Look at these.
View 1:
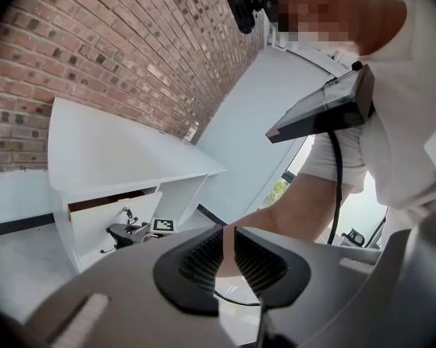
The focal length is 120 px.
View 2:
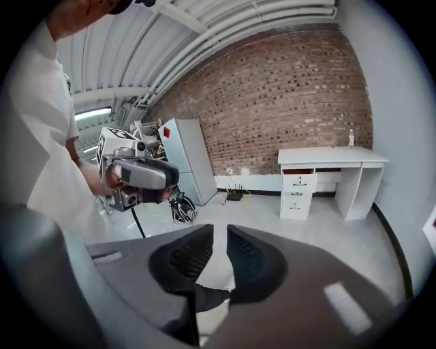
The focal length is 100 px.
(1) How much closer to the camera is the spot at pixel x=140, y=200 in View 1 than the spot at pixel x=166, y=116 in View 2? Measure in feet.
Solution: 6.1
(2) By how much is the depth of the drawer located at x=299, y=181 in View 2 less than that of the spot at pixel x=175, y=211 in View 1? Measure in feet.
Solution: 1.0
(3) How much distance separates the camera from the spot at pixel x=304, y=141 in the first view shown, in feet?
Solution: 5.0
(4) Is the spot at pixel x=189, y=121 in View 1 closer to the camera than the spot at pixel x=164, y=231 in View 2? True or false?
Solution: true
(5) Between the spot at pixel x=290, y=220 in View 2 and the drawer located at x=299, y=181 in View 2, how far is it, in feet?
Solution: 2.0
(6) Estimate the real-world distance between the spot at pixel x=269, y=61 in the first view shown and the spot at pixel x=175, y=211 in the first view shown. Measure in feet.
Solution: 7.5
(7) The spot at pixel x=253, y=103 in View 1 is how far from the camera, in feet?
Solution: 4.6
